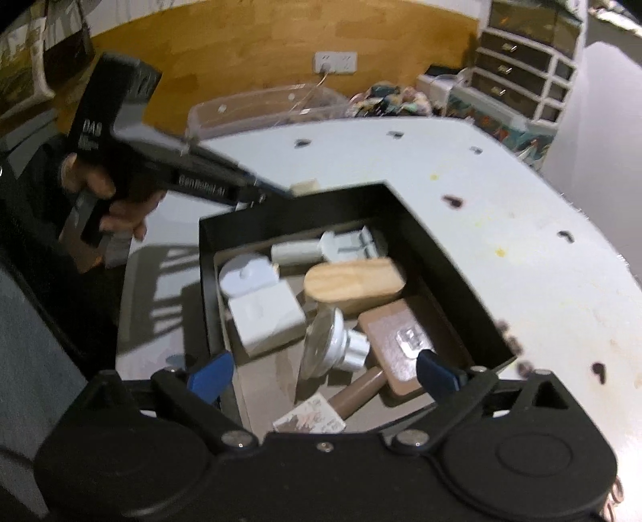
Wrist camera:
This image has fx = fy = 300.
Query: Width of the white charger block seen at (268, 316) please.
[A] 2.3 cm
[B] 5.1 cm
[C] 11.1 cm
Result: [B]
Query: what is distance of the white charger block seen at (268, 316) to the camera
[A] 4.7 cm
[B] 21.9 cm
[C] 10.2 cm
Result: [B]
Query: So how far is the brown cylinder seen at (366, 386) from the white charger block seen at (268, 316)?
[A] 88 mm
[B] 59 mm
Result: [A]
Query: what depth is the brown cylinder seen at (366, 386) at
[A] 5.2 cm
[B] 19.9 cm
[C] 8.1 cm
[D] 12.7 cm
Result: [B]
